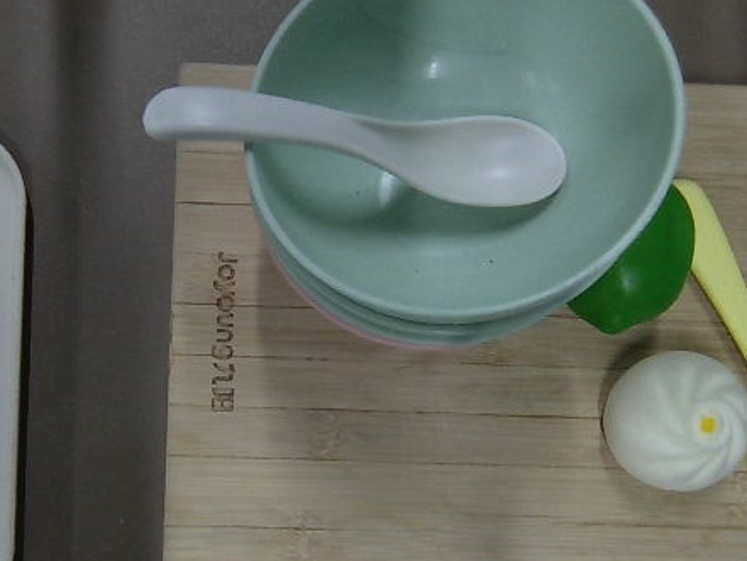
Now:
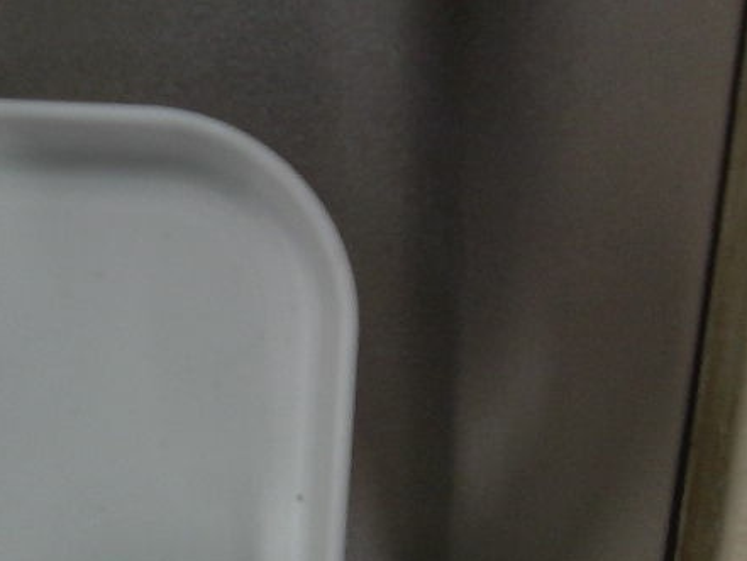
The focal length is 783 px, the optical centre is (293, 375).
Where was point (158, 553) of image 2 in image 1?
out of view
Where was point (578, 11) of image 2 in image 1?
[118, 91]
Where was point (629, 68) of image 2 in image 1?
[140, 111]
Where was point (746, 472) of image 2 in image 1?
[178, 253]
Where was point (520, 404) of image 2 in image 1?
[106, 241]
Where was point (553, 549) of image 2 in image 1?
[123, 303]
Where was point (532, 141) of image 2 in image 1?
[104, 138]
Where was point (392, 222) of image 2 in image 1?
[50, 169]
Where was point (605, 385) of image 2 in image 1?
[140, 233]
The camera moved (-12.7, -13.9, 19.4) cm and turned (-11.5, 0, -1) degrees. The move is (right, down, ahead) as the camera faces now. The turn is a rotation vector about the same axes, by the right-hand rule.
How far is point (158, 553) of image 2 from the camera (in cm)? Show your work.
Match in image 1: out of view, so can't triangulate
Depth by eye ≈ 14.9 cm
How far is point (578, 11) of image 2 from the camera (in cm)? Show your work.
Match in image 1: (118, 91)
Lens distortion: small
Corrected for the turn = (118, 91) rotated by (11.5, 0, 1) degrees = (107, -107)
Disparity in x = 107 - 578 = -471 px
Pixels from centre = 107 - 293 = -186 px
Depth = (focal length * move right - pixels from centre * move ahead) / disparity = (783 * (-12.7) - (-186) * 19.4) / (-471) = (-9944.1 - (-3608.4)) / (-471) = -6335.7 / (-471) = 13.5 cm
